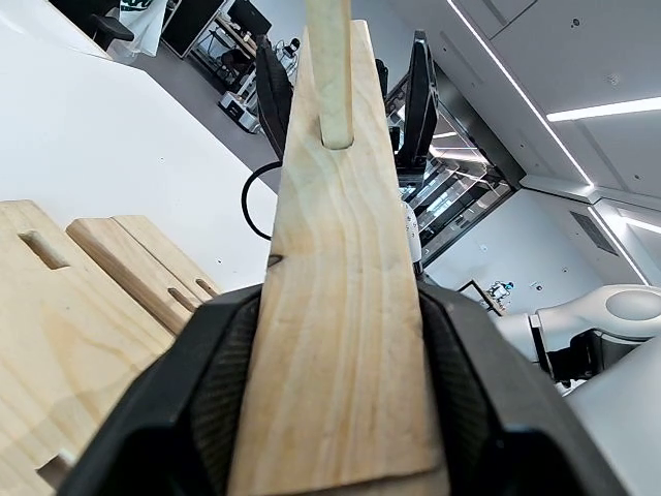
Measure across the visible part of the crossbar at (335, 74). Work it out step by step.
Actual span: about 1.2 cm
Edge pixels: (314, 75), (352, 74)
Span in pixels = sqrt((352 - 314)^2 + (75 - 74)^2) = 38 px
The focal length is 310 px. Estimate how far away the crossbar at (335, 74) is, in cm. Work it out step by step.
Depth = focal length * actual span / span in pixels = 310 * 1.2 / 38 = 9.8 cm
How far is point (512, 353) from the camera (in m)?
0.060
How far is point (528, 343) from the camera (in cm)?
33.7
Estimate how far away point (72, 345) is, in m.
0.197
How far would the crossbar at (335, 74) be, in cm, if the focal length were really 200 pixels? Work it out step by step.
Depth = focal length * actual span / span in pixels = 200 * 1.2 / 38 = 6.3 cm
